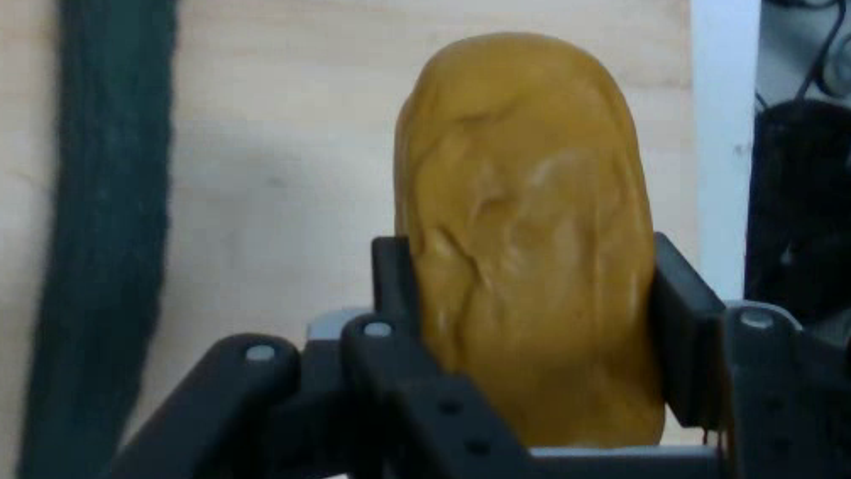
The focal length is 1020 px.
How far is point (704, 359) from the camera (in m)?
0.155
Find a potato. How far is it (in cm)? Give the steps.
Position in the image: (528, 244)
Endpoints: (409, 250), (651, 234)
Apparent size = sqrt((651 - 409)^2 + (250 - 234)^2) = 243 px
Real size ≈ 4.2 cm
Distance = focal length * real size / apparent size = 1020 * 4.2 / 243 = 17.6 cm
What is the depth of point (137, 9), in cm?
31.8
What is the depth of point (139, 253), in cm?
31.0
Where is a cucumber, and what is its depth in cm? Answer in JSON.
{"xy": [110, 158], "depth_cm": 30.7}
